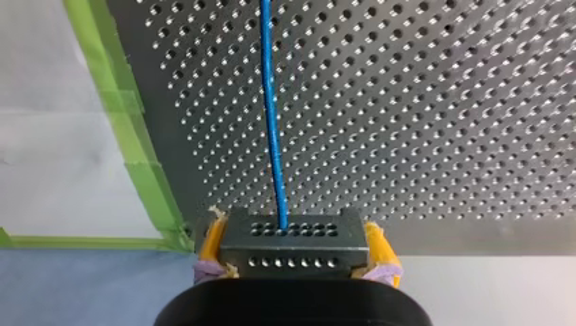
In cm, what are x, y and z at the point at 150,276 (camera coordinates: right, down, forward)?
(-21.1, 15.4, 62.1)

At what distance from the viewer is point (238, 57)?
357 mm

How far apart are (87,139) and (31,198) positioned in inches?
5.88

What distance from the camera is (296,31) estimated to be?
13.23 inches

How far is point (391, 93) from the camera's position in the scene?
0.357 meters

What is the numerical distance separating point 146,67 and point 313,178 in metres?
0.197

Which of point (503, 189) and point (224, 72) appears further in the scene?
point (503, 189)

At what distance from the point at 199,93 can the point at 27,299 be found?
1.744ft

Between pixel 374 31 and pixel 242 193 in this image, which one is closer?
pixel 374 31

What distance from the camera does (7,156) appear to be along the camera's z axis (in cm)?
47.7

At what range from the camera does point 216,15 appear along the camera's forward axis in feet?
1.105

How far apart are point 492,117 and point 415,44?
0.099 meters

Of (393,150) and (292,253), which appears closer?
(292,253)

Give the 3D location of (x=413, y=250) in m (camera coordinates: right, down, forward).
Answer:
(0.144, 0.088, 0.477)

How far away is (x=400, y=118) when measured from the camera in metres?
0.374

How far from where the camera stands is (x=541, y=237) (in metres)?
0.435

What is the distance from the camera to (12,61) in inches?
15.51
